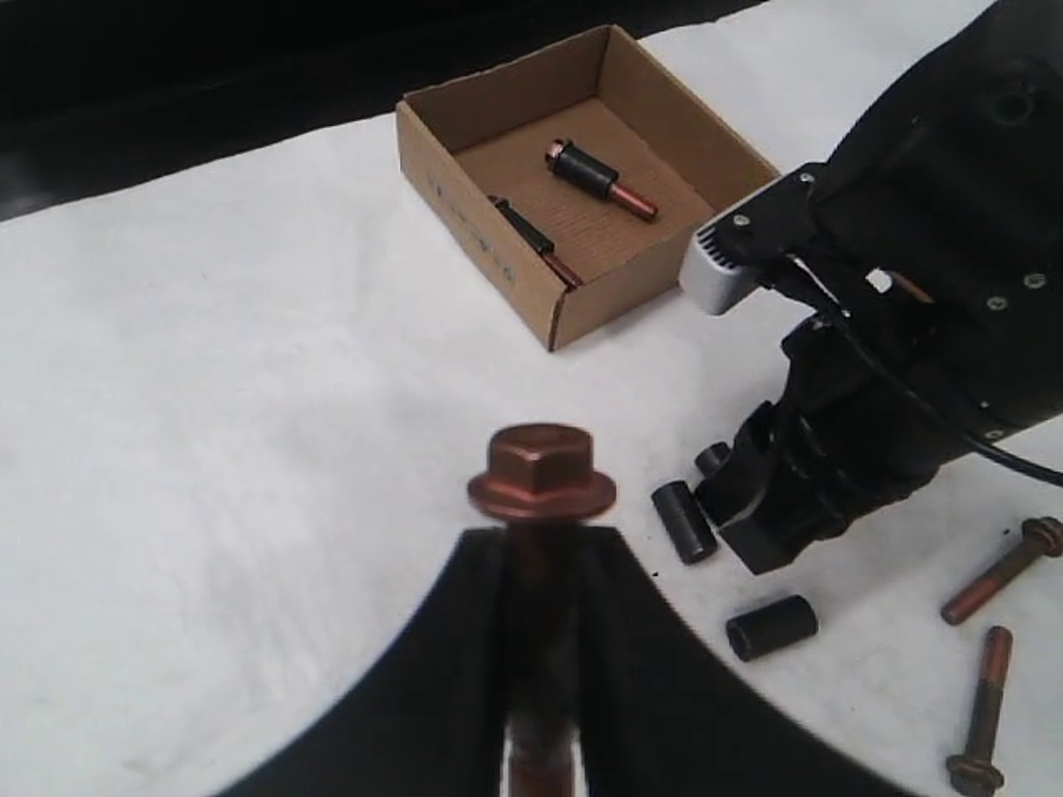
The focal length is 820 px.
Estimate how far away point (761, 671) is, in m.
0.34
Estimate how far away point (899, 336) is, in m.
0.24
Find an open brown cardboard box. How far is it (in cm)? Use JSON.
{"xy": [499, 183], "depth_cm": 46.5}
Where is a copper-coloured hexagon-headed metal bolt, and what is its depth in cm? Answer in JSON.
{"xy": [540, 474], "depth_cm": 10.3}
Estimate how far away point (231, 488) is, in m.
0.36
